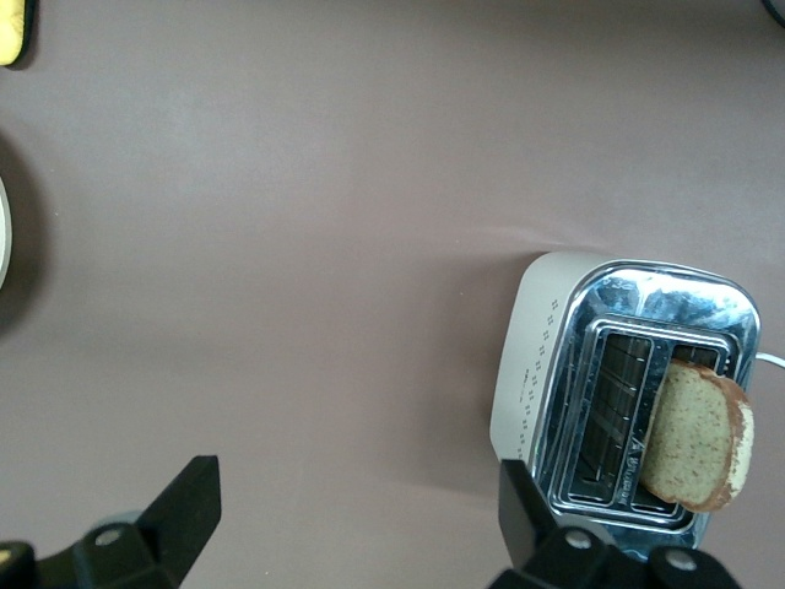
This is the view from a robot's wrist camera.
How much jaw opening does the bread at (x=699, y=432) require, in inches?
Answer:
2.8 in
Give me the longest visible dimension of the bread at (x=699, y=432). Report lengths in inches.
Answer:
4.0 in
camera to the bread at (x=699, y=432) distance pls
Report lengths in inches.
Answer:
13.5 in
